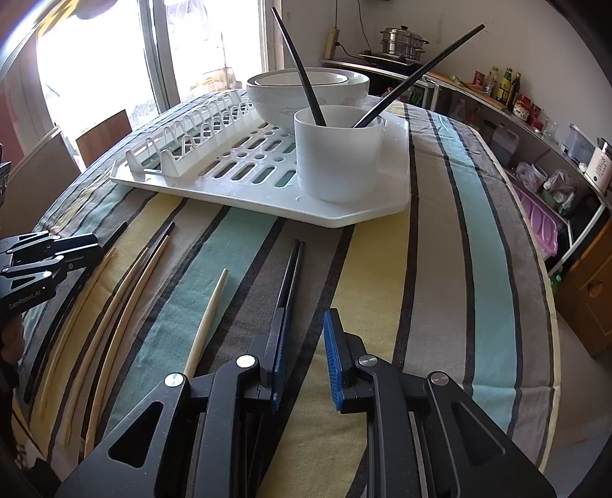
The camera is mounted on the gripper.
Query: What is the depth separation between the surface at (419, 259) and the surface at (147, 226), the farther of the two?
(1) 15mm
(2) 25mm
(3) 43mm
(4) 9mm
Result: 2
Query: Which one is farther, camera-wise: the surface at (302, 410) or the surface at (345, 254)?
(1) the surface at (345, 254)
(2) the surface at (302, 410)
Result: 1
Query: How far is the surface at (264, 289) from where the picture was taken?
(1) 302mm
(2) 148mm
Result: 2
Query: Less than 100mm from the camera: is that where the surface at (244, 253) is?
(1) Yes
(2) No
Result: 2
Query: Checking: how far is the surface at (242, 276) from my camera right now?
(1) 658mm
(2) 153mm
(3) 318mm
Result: 2
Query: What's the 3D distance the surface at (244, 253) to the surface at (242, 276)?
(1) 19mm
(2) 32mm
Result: 1
